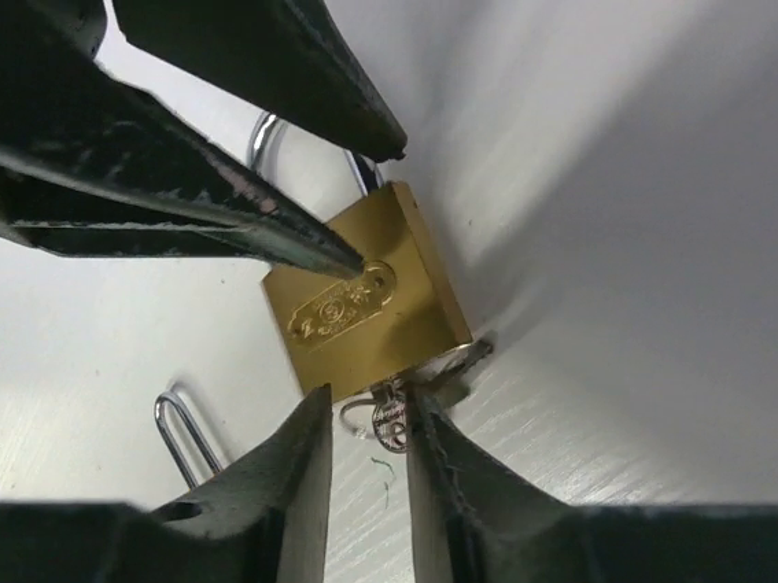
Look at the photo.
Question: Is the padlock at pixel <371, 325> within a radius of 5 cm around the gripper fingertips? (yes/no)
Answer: yes

